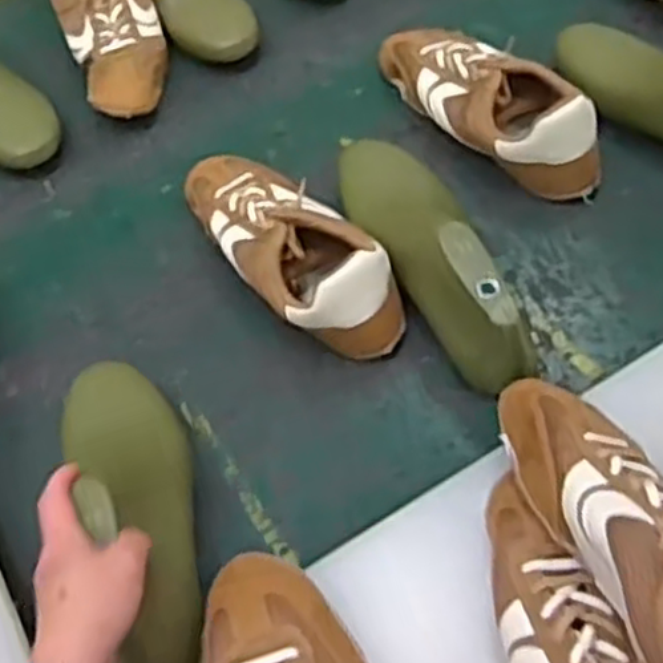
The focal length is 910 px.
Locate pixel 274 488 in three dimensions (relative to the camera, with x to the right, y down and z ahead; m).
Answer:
(-0.044, 0.117, 0.679)

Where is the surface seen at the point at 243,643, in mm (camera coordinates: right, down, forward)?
(-50, 175, 510)

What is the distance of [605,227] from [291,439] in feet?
1.061

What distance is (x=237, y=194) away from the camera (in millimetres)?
782

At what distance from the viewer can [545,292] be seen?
29.69 inches

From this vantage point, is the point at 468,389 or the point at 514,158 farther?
the point at 514,158

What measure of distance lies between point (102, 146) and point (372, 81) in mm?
283

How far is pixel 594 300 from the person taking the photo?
746 mm

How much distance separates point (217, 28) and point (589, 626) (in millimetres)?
718

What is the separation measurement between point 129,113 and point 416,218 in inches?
14.41

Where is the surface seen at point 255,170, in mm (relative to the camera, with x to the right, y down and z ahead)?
(-69, -144, 808)

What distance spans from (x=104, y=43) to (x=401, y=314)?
0.461 metres

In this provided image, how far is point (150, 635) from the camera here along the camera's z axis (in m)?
0.535

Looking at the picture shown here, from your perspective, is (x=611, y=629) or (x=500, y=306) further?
(x=500, y=306)

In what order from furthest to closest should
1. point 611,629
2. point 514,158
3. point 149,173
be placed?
point 149,173
point 514,158
point 611,629

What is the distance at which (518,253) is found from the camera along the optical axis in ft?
2.554

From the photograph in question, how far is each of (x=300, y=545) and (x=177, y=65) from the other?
0.578 meters

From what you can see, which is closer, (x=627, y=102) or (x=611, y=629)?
(x=611, y=629)

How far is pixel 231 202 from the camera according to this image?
77.6 centimetres

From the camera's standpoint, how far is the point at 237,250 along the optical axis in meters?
0.755

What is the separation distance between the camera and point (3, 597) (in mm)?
621

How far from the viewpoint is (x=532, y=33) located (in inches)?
37.53

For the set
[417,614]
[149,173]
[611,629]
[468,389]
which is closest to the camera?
[611,629]
